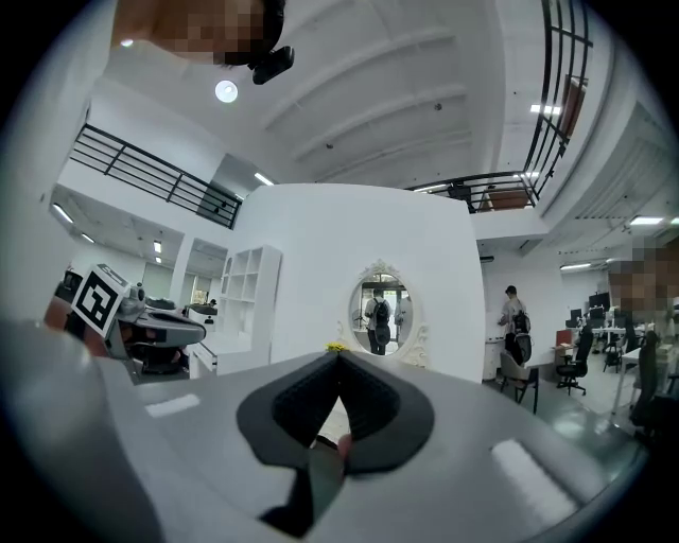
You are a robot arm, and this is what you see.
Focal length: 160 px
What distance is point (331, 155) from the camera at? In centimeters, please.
Close to 430.0 cm.
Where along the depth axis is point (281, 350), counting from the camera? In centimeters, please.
The depth is 151.1 cm.
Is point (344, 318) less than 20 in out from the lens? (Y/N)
N
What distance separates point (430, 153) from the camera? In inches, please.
The depth is 139.9 in.
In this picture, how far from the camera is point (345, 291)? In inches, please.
About 49.4 in.
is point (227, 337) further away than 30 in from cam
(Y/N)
Y
